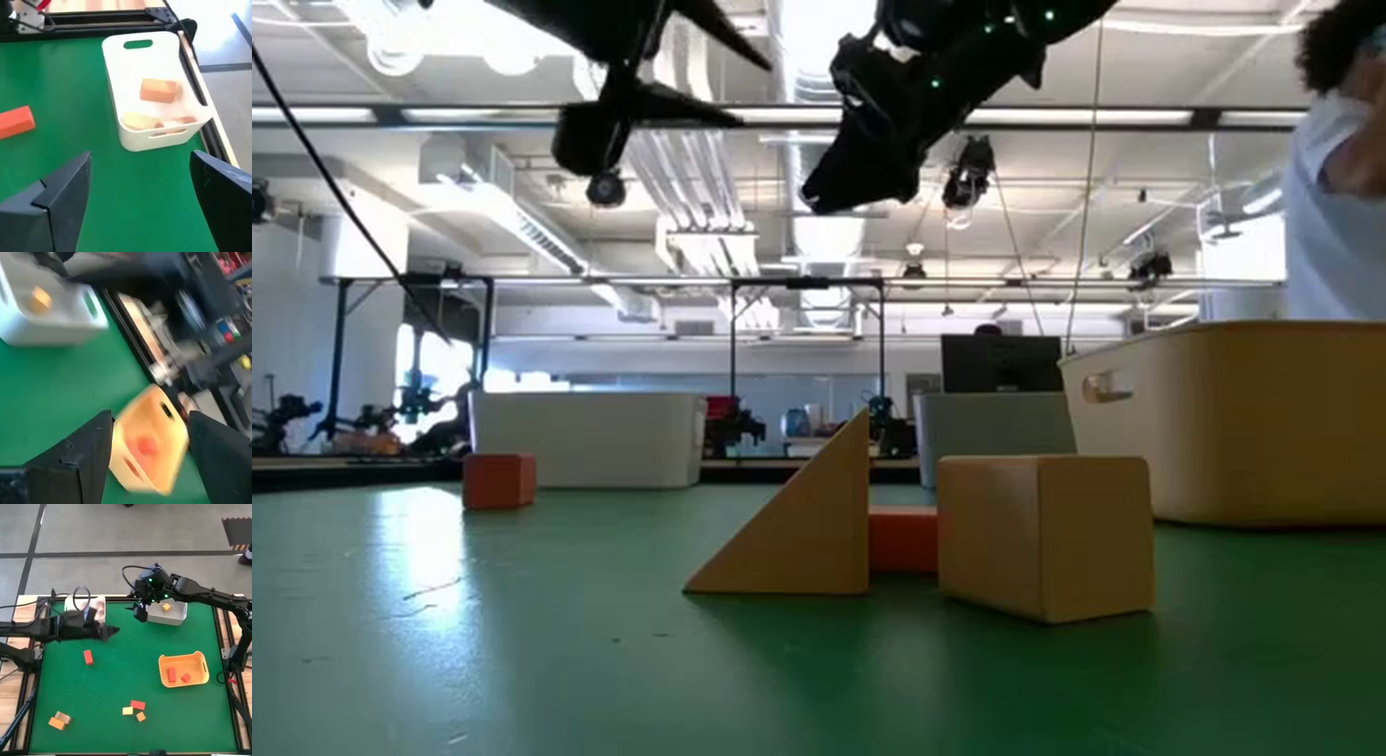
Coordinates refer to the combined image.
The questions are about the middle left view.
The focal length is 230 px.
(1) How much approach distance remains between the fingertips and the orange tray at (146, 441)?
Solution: 12.2 in.
